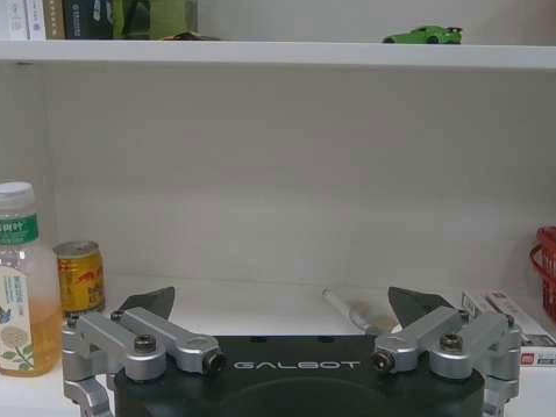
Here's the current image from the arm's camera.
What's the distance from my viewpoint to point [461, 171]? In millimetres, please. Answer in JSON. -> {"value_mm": 663}
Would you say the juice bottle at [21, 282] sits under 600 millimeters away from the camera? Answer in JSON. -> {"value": true}
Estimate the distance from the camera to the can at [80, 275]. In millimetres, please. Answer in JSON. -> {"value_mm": 579}
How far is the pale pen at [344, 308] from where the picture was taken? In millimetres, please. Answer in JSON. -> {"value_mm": 630}
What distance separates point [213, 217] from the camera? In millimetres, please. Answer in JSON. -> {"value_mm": 701}
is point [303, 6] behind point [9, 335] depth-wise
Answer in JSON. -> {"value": true}
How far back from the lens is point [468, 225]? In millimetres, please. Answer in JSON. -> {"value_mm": 685}
